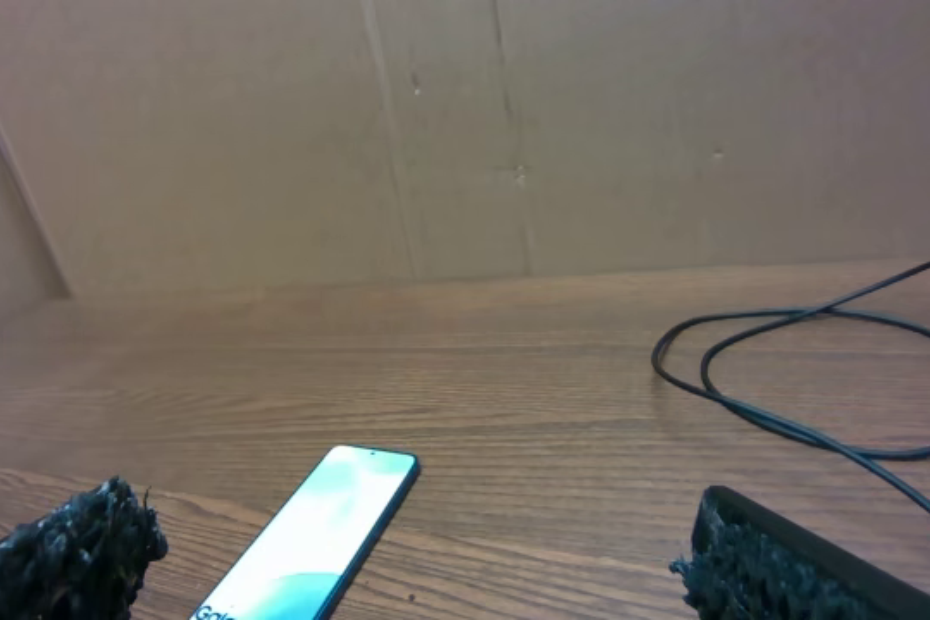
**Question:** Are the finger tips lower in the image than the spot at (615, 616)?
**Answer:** No

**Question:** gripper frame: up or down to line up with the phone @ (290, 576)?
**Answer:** Down

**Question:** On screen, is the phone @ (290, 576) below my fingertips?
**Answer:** Yes

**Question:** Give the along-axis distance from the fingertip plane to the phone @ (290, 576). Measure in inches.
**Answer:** 6 in

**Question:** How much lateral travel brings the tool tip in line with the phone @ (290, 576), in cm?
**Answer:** Left 8 cm

